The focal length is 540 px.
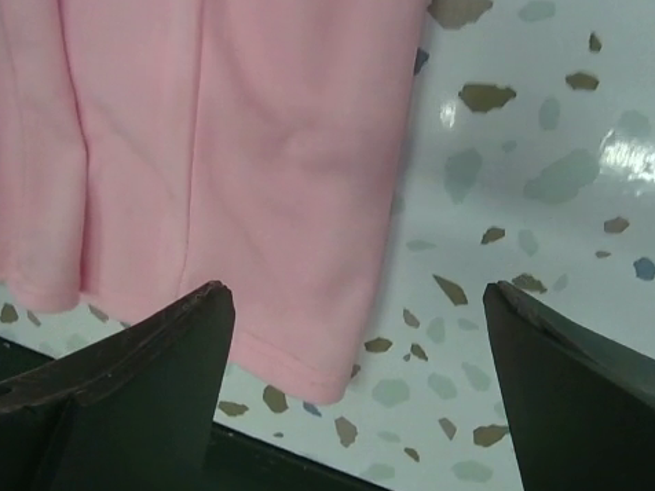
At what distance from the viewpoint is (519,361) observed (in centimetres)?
11.9

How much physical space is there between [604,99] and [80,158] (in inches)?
8.87

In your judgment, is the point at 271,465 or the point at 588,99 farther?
the point at 271,465

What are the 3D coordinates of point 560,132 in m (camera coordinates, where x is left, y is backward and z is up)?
(-0.080, -0.180, 0.039)

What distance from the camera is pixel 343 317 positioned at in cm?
24.3

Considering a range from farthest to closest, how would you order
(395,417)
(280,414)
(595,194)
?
(280,414) > (395,417) > (595,194)

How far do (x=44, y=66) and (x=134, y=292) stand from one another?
0.12 meters

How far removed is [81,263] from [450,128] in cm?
20.6

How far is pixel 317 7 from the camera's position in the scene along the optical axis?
19.0 centimetres

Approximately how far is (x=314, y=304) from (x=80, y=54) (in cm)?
14.9

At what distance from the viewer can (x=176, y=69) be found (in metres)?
0.22

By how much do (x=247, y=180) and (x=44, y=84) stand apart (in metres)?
0.10

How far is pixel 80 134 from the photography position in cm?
25.5

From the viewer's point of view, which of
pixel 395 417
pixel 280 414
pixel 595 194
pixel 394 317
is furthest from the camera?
pixel 280 414

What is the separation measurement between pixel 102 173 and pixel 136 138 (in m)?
0.03

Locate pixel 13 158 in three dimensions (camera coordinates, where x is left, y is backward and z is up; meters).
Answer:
(0.154, -0.273, 0.043)

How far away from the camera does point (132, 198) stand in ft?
0.86

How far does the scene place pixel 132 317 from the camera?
298 mm

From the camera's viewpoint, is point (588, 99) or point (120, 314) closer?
point (588, 99)

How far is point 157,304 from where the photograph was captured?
28.9cm

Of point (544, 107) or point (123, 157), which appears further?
point (123, 157)

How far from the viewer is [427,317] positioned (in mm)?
235

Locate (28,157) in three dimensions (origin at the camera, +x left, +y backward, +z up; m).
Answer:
(0.142, -0.264, 0.042)
